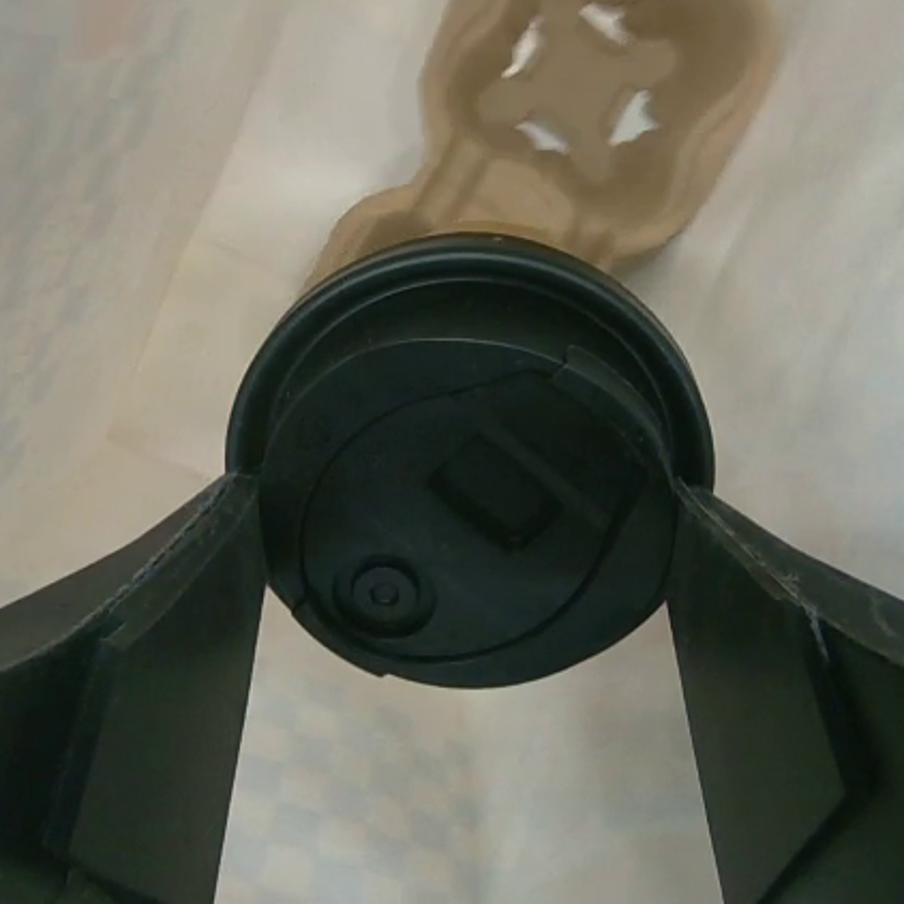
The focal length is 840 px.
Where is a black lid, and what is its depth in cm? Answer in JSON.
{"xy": [472, 423], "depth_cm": 13.4}
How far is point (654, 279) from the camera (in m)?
0.346
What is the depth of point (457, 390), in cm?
13.2
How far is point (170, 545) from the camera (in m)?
0.108
